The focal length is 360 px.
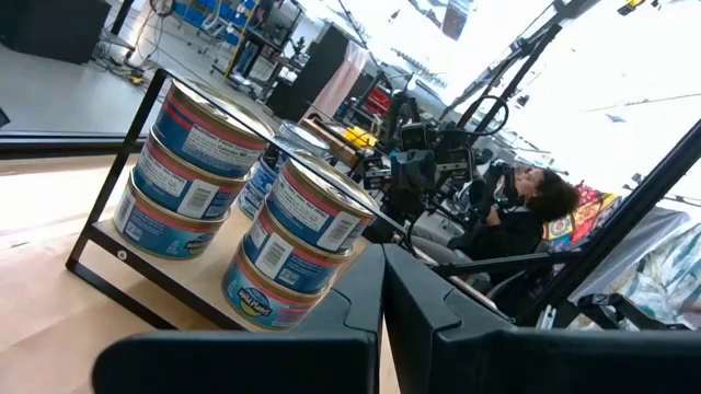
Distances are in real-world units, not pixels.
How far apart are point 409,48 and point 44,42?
3.674m

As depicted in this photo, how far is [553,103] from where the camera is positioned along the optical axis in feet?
14.702

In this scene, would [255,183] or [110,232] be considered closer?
[110,232]

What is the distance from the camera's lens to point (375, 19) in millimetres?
4457

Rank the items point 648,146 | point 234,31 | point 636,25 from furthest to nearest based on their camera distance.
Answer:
point 234,31 → point 648,146 → point 636,25

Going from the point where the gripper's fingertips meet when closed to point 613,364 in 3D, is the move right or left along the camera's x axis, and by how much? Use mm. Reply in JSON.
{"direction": "right", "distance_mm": 16}

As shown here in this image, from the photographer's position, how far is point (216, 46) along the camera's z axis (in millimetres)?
4826

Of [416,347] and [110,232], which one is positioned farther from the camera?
[110,232]

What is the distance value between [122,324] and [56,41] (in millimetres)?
3945

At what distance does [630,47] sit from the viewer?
3.451 meters

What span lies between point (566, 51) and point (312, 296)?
4.720 m

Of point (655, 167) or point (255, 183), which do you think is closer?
point (255, 183)

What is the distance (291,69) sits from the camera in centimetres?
475.9

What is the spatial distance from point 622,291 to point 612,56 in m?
2.386

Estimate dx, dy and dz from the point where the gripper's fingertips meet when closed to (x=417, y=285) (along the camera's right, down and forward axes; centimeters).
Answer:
(0.4, -0.1, -3.4)

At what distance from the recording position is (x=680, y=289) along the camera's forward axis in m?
2.568

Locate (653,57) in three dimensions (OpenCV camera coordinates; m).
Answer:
(2.892, -1.376, 3.383)

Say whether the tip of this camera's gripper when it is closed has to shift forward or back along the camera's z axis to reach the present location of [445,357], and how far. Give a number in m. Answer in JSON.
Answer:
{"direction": "back", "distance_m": 0.054}

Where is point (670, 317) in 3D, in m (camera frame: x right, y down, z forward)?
(2.243, 0.829, 2.479)

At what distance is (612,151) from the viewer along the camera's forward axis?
413.6 cm

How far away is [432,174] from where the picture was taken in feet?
1.882

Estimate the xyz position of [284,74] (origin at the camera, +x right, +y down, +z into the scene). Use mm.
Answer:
(-923, -1694, 4785)

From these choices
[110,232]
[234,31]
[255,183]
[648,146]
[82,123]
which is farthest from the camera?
[234,31]

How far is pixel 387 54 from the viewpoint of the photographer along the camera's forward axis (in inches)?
178.22

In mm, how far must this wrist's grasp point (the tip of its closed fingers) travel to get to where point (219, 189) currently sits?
186

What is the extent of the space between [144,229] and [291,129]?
0.317 metres

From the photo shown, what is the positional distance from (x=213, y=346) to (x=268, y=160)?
0.389 m
